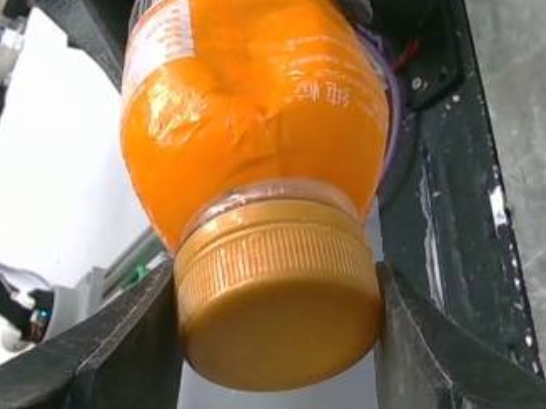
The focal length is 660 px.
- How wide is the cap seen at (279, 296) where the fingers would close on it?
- 3.8 cm
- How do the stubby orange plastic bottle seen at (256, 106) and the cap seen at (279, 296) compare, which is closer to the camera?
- The cap
